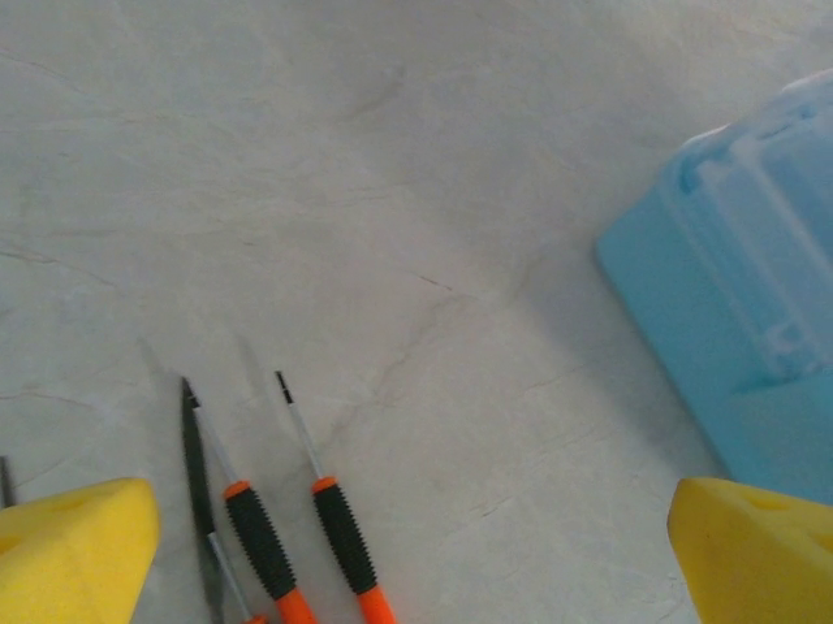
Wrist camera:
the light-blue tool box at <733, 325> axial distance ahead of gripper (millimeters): 137
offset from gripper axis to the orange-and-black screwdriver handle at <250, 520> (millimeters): 63 left and 88 down
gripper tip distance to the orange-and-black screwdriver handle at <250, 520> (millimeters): 132
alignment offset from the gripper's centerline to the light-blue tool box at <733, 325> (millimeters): 148 right and 34 down
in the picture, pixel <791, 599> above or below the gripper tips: below
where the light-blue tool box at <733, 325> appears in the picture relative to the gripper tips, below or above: above
